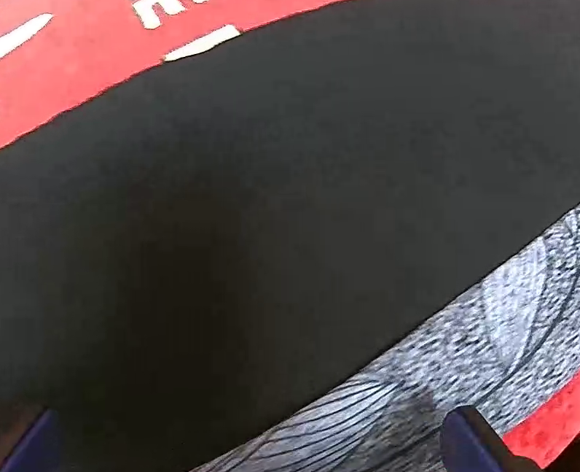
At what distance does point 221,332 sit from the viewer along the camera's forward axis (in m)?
0.12

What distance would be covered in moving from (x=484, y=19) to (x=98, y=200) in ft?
0.55

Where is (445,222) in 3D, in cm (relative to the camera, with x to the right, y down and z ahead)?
(4.7, -0.5, 13.1)

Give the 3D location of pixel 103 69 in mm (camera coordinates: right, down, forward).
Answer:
(-85, -80, 189)

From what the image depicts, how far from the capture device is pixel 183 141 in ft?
0.44

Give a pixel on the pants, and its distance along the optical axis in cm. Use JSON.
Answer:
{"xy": [218, 246], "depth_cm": 12.3}

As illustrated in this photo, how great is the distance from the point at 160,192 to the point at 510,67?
0.14 meters

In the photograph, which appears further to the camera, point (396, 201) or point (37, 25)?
point (37, 25)

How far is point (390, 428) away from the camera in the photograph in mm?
119

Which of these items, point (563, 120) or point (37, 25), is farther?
point (37, 25)

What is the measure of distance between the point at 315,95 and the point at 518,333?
0.10m

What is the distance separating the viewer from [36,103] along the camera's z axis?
0.18m

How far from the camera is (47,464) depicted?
87mm

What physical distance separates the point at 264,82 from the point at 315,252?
0.06 m

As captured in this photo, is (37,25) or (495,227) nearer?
(495,227)

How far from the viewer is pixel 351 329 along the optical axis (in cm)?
11.9

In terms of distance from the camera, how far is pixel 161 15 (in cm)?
20.2

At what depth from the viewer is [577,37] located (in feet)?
0.55
